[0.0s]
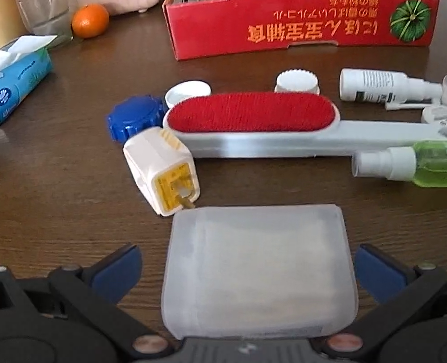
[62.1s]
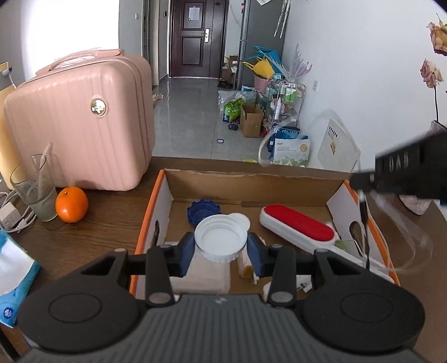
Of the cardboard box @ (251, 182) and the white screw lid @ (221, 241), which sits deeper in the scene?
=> The cardboard box
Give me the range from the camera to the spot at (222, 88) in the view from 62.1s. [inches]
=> 138 in
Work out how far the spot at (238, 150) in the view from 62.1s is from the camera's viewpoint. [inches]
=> 79 in
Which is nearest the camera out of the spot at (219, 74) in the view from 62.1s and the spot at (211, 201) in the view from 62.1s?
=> The spot at (211, 201) in the view from 62.1s
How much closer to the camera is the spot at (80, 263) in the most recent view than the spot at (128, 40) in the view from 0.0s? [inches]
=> 8 in
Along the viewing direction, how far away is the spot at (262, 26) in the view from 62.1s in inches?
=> 83 in
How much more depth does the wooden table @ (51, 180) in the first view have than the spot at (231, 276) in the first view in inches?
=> 5 in
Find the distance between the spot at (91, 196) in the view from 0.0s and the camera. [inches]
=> 10 in
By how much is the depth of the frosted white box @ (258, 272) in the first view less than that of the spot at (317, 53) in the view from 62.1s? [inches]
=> 49 in
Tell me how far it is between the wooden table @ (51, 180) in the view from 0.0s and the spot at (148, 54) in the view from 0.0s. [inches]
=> 9 in
